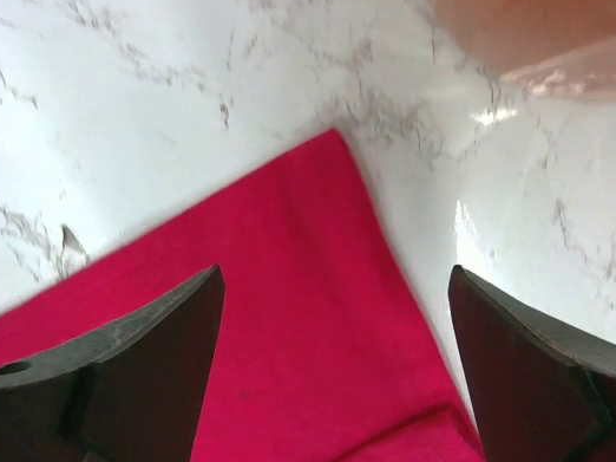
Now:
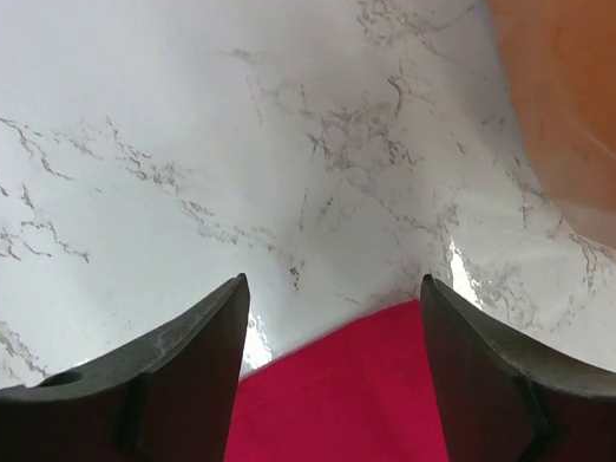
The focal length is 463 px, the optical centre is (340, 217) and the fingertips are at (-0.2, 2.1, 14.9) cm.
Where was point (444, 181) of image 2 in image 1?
[359, 18]
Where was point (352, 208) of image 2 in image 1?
[274, 47]
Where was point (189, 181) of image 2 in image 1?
[124, 25]
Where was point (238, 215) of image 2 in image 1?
[171, 57]
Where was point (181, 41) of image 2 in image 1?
out of view
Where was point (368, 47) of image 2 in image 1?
out of view
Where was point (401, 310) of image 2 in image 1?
[324, 144]
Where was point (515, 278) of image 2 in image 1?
[425, 110]
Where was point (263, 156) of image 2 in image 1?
out of view
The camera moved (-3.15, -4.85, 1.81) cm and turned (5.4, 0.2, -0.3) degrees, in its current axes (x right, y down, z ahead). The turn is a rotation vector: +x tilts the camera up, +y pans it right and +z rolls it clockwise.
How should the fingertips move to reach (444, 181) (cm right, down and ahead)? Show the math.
In image 1: (359, 18)
Lens distortion: small
Corrected for the turn = (359, 18) rotated by (-5.4, -0.2, 0.3) degrees = (358, 68)
Shift in y = 68 - 181 = -113 px
Pixels from centre = 68 - 217 = -149 px
Depth = (focal length × move down - pixels from centre × move ahead) / shift = (463 × (-4.85) - (-149) × 1.81) / (-113) = (-2245.55 - (-269.69)) / (-113) = -1975.86 / (-113) = 17.5 cm
Right of the camera = (x - centre x) × depth / focal length = (444 - 340) × 17.5 / 463 = 3.9 cm
Down from the camera = (y - centre y) × depth / focal length = (181 - 217) × 17.5 / 463 = -1.4 cm
Offset = (right, down, depth) - fingertips = (3.9, -1.4, 17.5) - (-0.2, 2.1, 14.9) = (4.1, -3.5, 2.6) cm
Would closing now pinch that exact spot? no
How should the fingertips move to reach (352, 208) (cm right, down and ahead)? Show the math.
In image 1: (274, 47)
Lens distortion: small
Corrected for the turn = (274, 47) rotated by (-5.4, -0.2, 0.3) degrees = (275, 95)
Shift in y = 95 - 208 = -113 px
Pixels from centre = 95 - 217 = -122 px
Depth = (focal length × move down - pixels from centre × move ahead) / shift = (463 × (-4.85) - (-122) × 1.81) / (-113) = (-2245.55 - (-220.82)) / (-113) = -2024.73 / (-113) = 17.9 cm
Right of the camera = (x - centre x) × depth / focal length = (352 - 340) × 17.9 / 463 = 0.5 cm
Down from the camera = (y - centre y) × depth / focal length = (208 - 217) × 17.9 / 463 = -0.3 cm
Offset = (right, down, depth) - fingertips = (0.5, -0.3, 17.9) - (-0.2, 2.1, 14.9) = (0.7, -2.4, 3.0) cm
Would closing now pinch that exact spot? no
